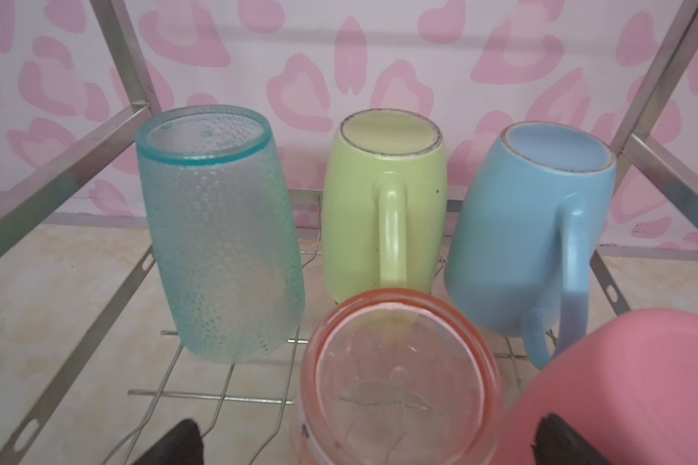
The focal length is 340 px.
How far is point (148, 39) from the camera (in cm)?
28.6
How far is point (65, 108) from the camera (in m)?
0.32
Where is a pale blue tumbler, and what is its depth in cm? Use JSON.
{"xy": [223, 232], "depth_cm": 15.4}
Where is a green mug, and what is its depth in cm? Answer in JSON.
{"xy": [384, 202], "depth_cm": 16.9}
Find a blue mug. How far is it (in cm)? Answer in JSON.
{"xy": [531, 221], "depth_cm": 17.4}
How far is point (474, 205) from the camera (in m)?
0.20
